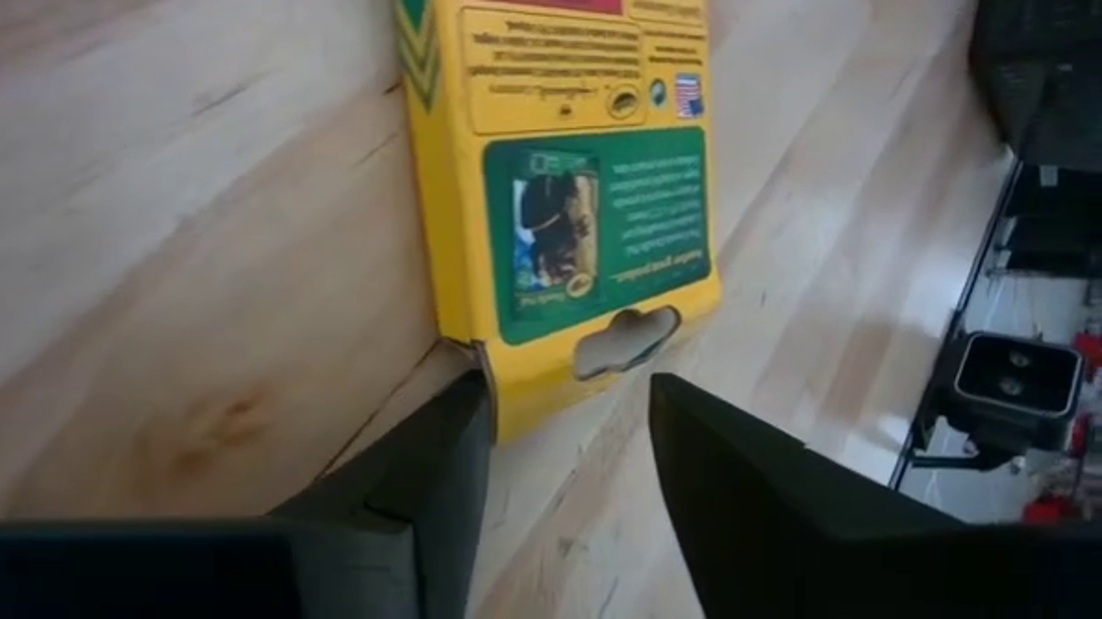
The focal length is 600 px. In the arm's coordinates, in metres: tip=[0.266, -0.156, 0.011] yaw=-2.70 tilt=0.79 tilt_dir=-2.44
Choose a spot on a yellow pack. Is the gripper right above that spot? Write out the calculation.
Yellow pack: pixel (552, 37)
Spot straight below the gripper: (570, 395)
Gap right in the picture ≈ -0.008 m
Gap up in the picture ≈ 0.061 m
Picture right, in the arm's axes = (cos(yaw), sin(yaw)) = (cos(-2.70), sin(-2.70)) = (-0.904, -0.427)
Picture up, in the arm's axes = (-sin(yaw), cos(yaw)) = (0.427, -0.904)
Move = gap right · picture right + gap up · picture up = -0.008 · (-0.904, -0.427) + 0.061 · (0.427, -0.904) = (0.033, -0.052) m
Goal = tip + move = (0.266, -0.156) + (0.033, -0.052) = (0.299, -0.208) m
Distance to move = √(0.033² + (-0.052)²) = 0.062 m
Lined up (within 0.02 m)? 0.062 ≥ 0.02, so no
